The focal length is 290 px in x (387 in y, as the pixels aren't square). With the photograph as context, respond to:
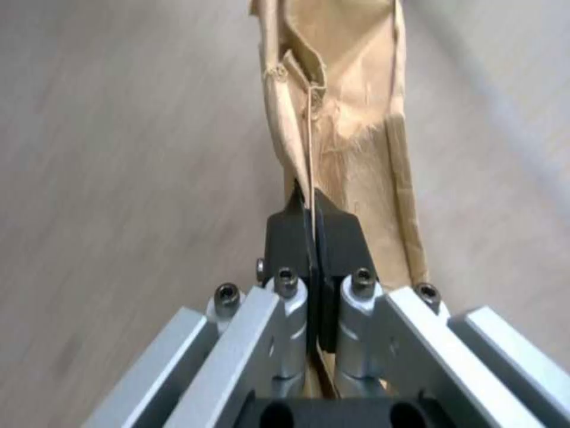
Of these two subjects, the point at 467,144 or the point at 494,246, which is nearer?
the point at 494,246

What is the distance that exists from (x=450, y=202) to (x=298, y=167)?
0.21 m

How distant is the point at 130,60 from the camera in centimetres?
24.5

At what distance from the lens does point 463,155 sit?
0.35 meters

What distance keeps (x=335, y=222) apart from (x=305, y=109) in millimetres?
51

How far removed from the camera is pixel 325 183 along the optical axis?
15.1 cm

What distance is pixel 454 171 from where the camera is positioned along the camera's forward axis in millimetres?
319

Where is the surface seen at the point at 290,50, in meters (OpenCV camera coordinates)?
(0.002, -0.060, 0.141)

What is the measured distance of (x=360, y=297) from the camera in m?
0.09

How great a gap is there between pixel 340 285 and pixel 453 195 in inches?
9.80

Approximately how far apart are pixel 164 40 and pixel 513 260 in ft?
1.25

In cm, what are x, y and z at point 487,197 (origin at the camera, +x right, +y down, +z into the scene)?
(22.6, -1.4, 32.4)

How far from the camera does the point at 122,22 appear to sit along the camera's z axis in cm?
25.7

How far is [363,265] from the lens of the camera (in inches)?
3.73

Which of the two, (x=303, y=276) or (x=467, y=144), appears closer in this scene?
(x=303, y=276)

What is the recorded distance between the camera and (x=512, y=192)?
36.5 cm

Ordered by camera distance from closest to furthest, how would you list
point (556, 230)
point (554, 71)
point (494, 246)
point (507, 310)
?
point (507, 310), point (494, 246), point (556, 230), point (554, 71)

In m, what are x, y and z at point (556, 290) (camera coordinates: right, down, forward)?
(0.269, 0.057, 0.287)

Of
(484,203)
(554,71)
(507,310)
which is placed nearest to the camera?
(507,310)

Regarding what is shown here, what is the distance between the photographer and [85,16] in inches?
9.46

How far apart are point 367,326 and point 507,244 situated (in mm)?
283

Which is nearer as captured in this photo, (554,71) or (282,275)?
(282,275)

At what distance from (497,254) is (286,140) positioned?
247 mm
